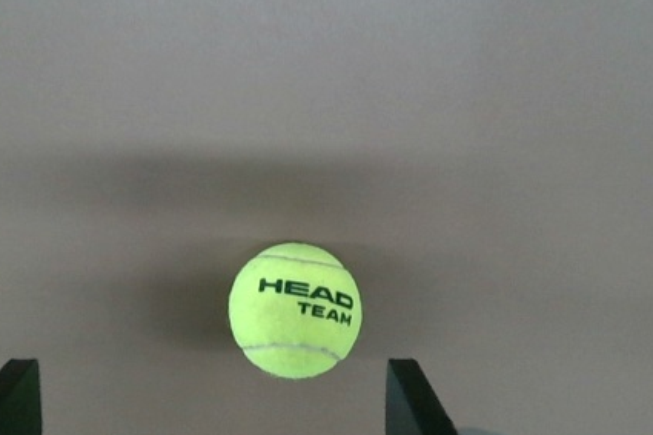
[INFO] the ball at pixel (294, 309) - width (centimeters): 6.5
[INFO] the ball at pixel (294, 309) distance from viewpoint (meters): 0.274
